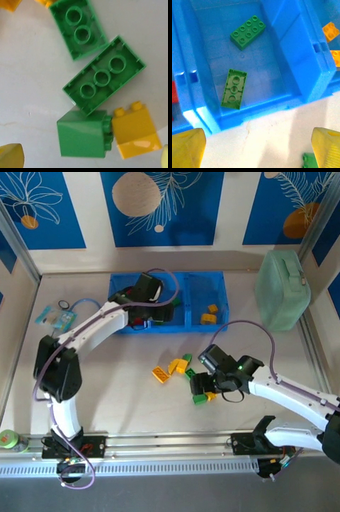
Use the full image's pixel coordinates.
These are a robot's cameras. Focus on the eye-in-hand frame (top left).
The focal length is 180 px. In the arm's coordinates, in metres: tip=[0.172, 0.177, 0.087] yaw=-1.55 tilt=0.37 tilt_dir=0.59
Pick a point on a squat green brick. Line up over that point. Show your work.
Squat green brick: pixel (82, 139)
Spot straight below the gripper: (105, 122)
Gap right in the image ≈ -0.017 m
Gap up in the image ≈ -0.014 m
Image right, in the arm's axes = (cos(yaw), sin(yaw)) = (cos(-1.55), sin(-1.55)) = (0.021, -1.000)
Image up, in the arm's axes = (-sin(yaw), cos(yaw)) = (1.000, 0.021)
Move = gap right × image right + gap up × image up = -0.017 × (0.021, -1.000) + (-0.014) × (1.000, 0.021) = (-0.014, 0.017) m
New position = tip + move = (0.172, 0.177) + (-0.014, 0.017) = (0.158, 0.194) m
Distance to move = √((-0.014)² + 0.017²) = 0.022 m
Lined up to begin with (within 0.02 m)? 0.022 ≥ 0.02, so no
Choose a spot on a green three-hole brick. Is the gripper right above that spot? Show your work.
Green three-hole brick: pixel (104, 75)
Spot straight below the gripper: (105, 122)
Gap right in the image ≈ -0.002 m
Gap up in the image ≈ 0.037 m
Image right, in the arm's axes = (cos(yaw), sin(yaw)) = (cos(-1.55), sin(-1.55)) = (0.021, -1.000)
Image up, in the arm's axes = (-sin(yaw), cos(yaw)) = (1.000, 0.021)
Move = gap right × image right + gap up × image up = -0.002 × (0.021, -1.000) + 0.037 × (1.000, 0.021) = (0.037, 0.003) m
New position = tip + move = (0.172, 0.177) + (0.037, 0.003) = (0.209, 0.180) m
Distance to move = √(0.037² + 0.003²) = 0.037 m
Lined up (within 0.02 m)? 0.037 ≥ 0.02, so no
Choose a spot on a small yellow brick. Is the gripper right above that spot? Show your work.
Small yellow brick: pixel (136, 132)
Spot straight below the gripper: (105, 122)
Gap right in the image ≈ 0.025 m
Gap up in the image ≈ -0.007 m
Image right, in the arm's axes = (cos(yaw), sin(yaw)) = (cos(-1.55), sin(-1.55)) = (0.021, -1.000)
Image up, in the arm's axes = (-sin(yaw), cos(yaw)) = (1.000, 0.021)
Move = gap right × image right + gap up × image up = 0.025 × (0.021, -1.000) + (-0.007) × (1.000, 0.021) = (-0.006, -0.025) m
New position = tip + move = (0.172, 0.177) + (-0.006, -0.025) = (0.166, 0.152) m
Distance to move = √((-0.006)² + (-0.025)²) = 0.026 m
Lined up (within 0.02 m)? 0.026 ≥ 0.02, so no
